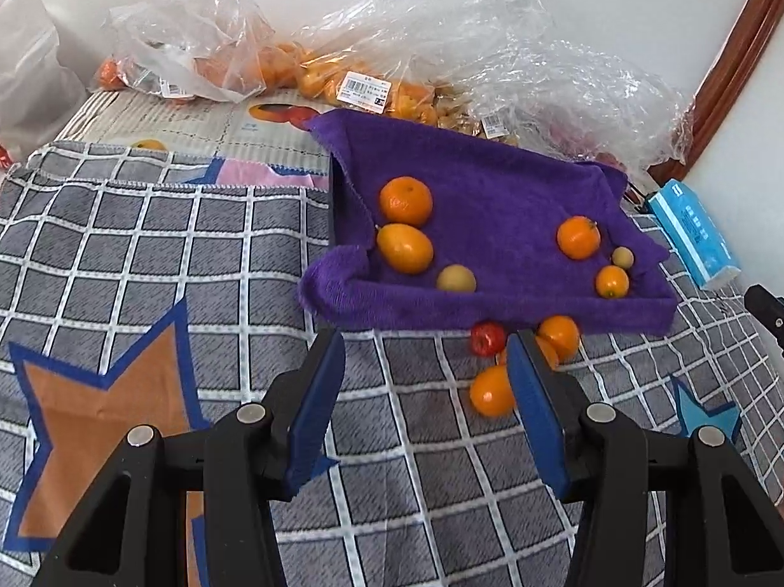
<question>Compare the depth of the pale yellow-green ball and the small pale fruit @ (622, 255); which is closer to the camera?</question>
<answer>the pale yellow-green ball</answer>
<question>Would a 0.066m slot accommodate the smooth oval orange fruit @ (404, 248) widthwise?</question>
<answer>yes</answer>
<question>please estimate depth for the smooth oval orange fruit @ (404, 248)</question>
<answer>0.260m</answer>
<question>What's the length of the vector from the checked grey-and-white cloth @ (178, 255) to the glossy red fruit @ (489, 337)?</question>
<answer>0.210m</answer>
